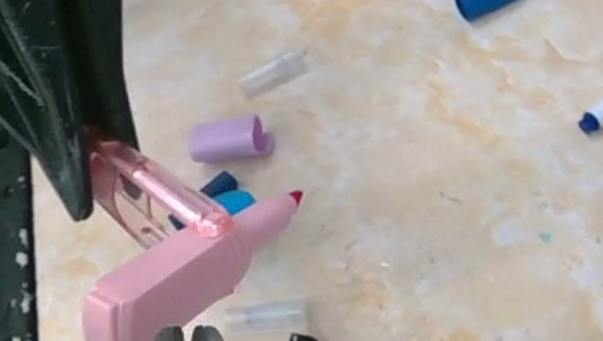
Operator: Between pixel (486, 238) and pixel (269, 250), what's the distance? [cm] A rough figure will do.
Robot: 10 cm
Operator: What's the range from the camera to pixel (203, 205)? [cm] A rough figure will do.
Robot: 19 cm
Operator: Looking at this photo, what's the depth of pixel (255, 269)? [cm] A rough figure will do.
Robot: 38 cm
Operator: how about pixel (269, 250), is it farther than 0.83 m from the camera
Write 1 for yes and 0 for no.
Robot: 0
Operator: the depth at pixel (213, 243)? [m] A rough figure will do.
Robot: 0.18 m
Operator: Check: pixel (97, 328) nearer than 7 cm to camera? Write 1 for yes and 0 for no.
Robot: 0
